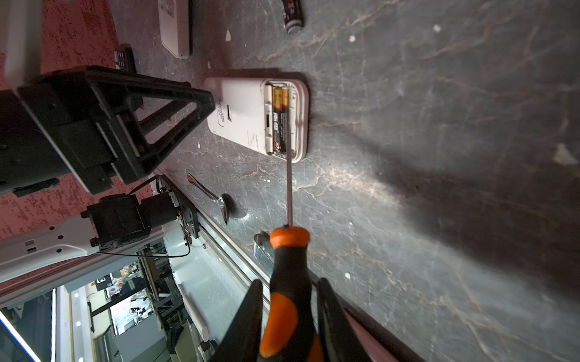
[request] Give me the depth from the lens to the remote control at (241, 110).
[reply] about 6.7 inches
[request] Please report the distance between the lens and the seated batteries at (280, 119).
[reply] about 5.7 inches
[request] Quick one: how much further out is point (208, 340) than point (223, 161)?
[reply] about 13.6 inches
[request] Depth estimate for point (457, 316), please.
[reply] about 4.2 inches
